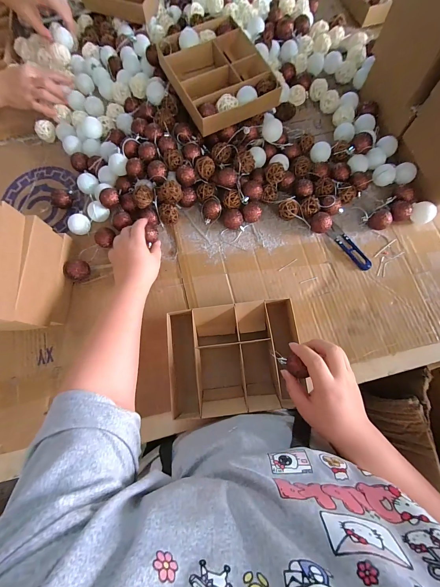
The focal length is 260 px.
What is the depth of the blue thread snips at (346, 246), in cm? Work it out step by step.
Endpoints: (330, 228), (369, 269)
Physical size ≈ 10.6 cm
Size in the image = √((369 - 330)² + (269 - 228)²) = 57 px
Depth = focal length × physical size / size in the image = 260 × 10.6 / 57 = 48.4 cm
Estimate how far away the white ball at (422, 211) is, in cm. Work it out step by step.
Endpoints: (411, 213), (437, 213)
Physical size ≈ 4.8 cm
Size in the image = 437 - 411 = 26 px
Depth = focal length × physical size / size in the image = 260 × 4.8 / 26 = 48.0 cm
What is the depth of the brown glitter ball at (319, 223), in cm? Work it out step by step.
Endpoints: (309, 222), (332, 222)
Physical size ≈ 4.2 cm
Size in the image = 332 - 309 = 23 px
Depth = focal length × physical size / size in the image = 260 × 4.2 / 23 = 47.5 cm
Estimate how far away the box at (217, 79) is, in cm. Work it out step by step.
Endpoints: (196, 25), (251, 117)
Physical size ≈ 20.5 cm
Size in the image = √((251 - 196)² + (117 - 25)²) = 107 px
Depth = focal length × physical size / size in the image = 260 × 20.5 / 107 = 49.8 cm
